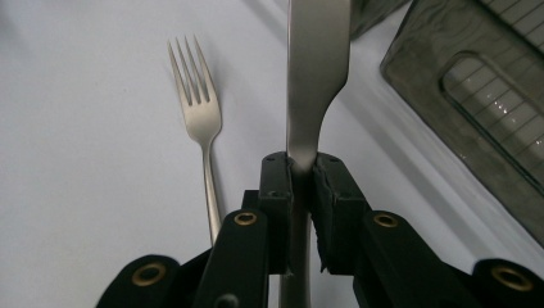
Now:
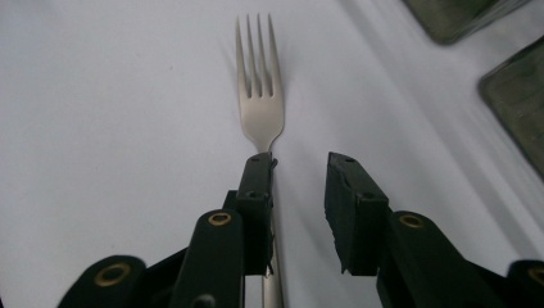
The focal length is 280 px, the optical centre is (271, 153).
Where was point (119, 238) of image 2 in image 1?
[88, 240]
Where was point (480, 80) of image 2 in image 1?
[380, 65]
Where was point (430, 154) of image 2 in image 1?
[347, 132]
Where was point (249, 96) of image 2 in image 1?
[190, 104]
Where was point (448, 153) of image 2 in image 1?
[362, 129]
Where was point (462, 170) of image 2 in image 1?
[375, 141]
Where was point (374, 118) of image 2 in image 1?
hidden
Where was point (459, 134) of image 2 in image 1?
[370, 111]
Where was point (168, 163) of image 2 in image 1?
[126, 171]
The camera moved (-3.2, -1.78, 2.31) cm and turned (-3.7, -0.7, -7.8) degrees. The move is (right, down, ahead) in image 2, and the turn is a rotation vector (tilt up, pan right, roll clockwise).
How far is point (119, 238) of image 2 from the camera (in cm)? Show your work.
Match in image 1: (88, 240)
Lens distortion: small
Corrected for the turn = (88, 240) rotated by (3.7, 0.7, 7.8) degrees = (87, 195)
Disparity in y = 195 − 238 = -43 px
Pixels from centre = 195 − 153 = 42 px
Depth = (focal length × move down − pixels from centre × move ahead) / disparity = (280 × (-1.78) − 42 × 2.31) / (-43) = (-498.4 − 97.02) / (-43) = -595.42 / (-43) = 13.8 cm
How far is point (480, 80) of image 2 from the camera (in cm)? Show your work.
Match in image 1: (380, 65)
Lens distortion: small
Corrected for the turn = (380, 65) rotated by (3.7, 0.7, 7.8) degrees = (399, 61)
Disparity in x = 399 − 480 = -81 px
Pixels from centre = 399 − 271 = 128 px
Depth = (focal length × move right − pixels from centre × move ahead) / disparity = (280 × (-3.2) − 128 × 2.31) / (-81) = (-896 − 295.68) / (-81) = -1191.68 / (-81) = 14.7 cm
